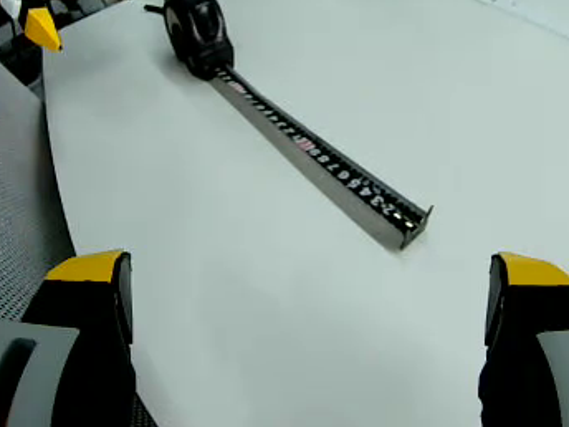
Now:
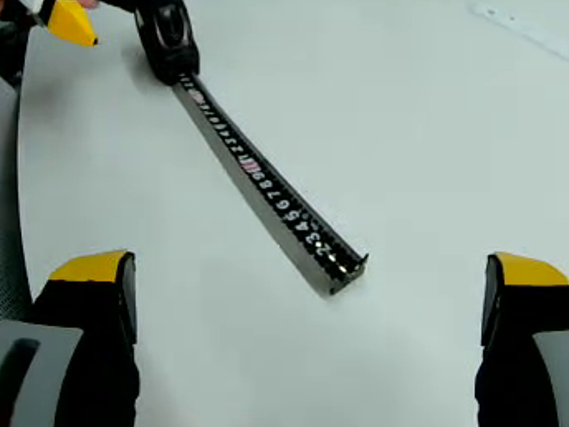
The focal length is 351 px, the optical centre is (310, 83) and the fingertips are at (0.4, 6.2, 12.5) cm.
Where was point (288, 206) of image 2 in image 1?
[349, 175]
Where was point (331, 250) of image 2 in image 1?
[396, 209]
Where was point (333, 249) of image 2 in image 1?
[397, 208]
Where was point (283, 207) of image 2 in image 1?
[344, 177]
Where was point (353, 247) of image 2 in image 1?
[417, 204]
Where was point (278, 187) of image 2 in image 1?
[336, 160]
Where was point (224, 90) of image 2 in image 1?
[262, 81]
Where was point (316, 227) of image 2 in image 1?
[379, 191]
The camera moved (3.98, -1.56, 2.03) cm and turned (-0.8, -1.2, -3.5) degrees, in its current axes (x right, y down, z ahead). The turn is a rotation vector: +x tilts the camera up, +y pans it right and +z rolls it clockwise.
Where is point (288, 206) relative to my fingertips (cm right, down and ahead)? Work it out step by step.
Same point in image 1: (349, 175)
Lens distortion: small
Corrected for the turn = (349, 175) rotated by (0.8, 1.2, 3.5) degrees = (351, 172)
Parallax in x = 351 - 288 = 63 px
Pixels from centre = 351 - 310 = 41 px
Depth = (focal length * move right - pixels from centre * move ahead) / parallax = (351 * 3.98 - 41 * 2.03) / 63 = (1396.98 - 83.23) / 63 = 1313.75 / 63 = 20.9 cm
Right of the camera ~ -1.4 cm
Down from the camera ~ 7.7 cm
From the fingertips = (right, down, depth) - fingertips = (-1.4, 7.7, 20.9) - (0.4, 6.2, 12.5) = (-1.8, 1.5, 8.4) cm
Between the fingers? no
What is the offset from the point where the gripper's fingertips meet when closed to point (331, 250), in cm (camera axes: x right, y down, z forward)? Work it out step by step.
Same point in image 1: (396, 209)
Lens distortion: noticeable, but triangulation still works here
Corrected for the turn = (396, 209) rotated by (0.8, 1.2, 3.5) degrees = (396, 209)
Parallax in x = 396 - 331 = 65 px
Pixels from centre = 396 - 310 = 86 px
Depth = (focal length * move right - pixels from centre * move ahead) / parallax = (351 * 3.98 - 86 * 2.03) / 65 = (1396.98 - 174.58) / 65 = 1222.4 / 65 = 18.8 cm
Right of the camera ~ 1.2 cm
Down from the camera ~ 9.7 cm
From the fingertips = (right, down, depth) - fingertips = (1.2, 9.7, 18.8) - (0.4, 6.2, 12.5) = (0.8, 3.5, 6.3) cm
Between the fingers? no
